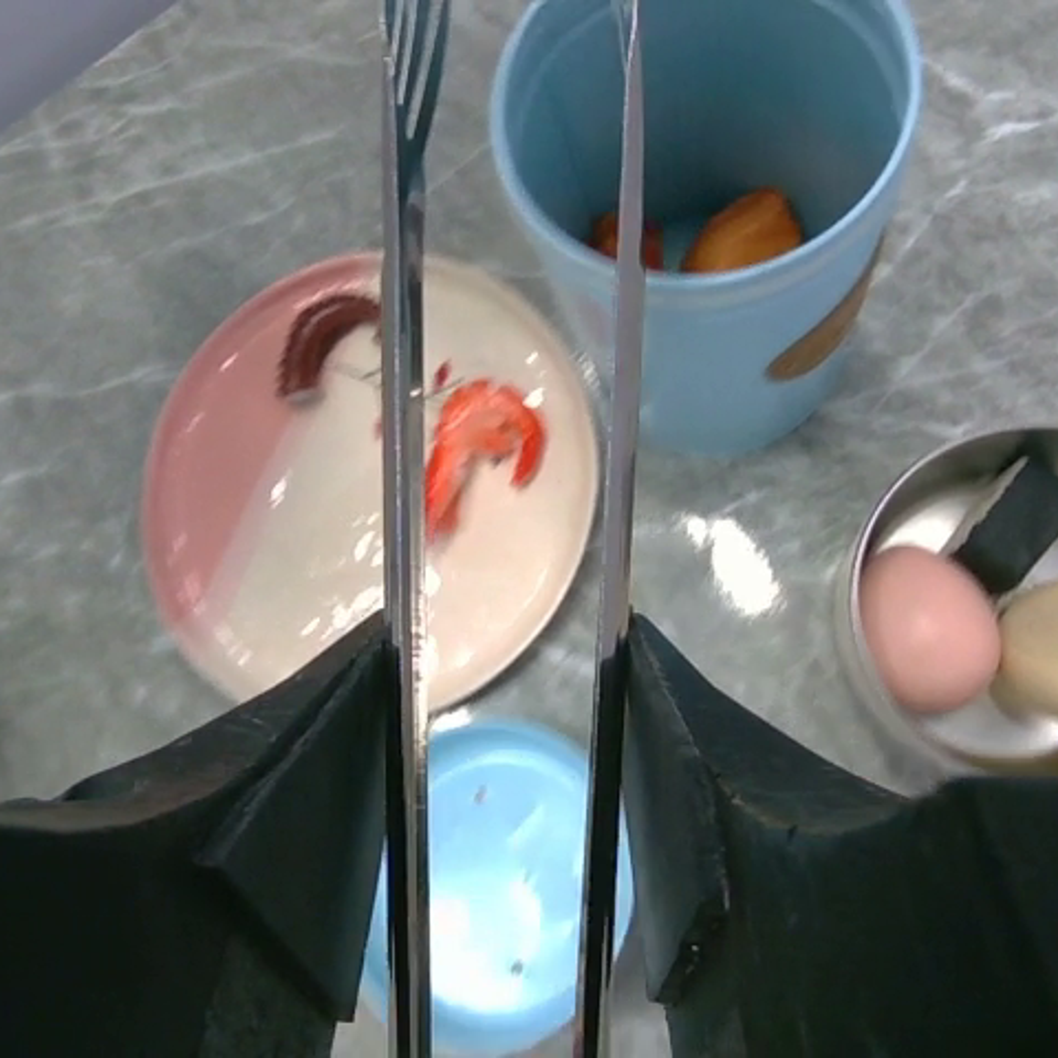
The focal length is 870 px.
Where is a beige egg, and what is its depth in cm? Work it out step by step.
Pixel: (926, 616)
Endpoints: (891, 550), (967, 702)
Size in the image = sqrt((967 - 891)^2 + (702 - 550)^2) = 170 px
Physical size: about 5.4 cm
Distance = focal length * physical size / size in the image = 870 * 5.4 / 170 = 27.6 cm
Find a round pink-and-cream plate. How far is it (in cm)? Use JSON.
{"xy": [261, 508], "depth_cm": 38.7}
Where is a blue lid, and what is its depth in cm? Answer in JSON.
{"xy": [505, 776], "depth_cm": 34.3}
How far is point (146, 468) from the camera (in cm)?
39.5
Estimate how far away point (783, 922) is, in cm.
5.3
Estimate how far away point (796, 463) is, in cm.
34.7
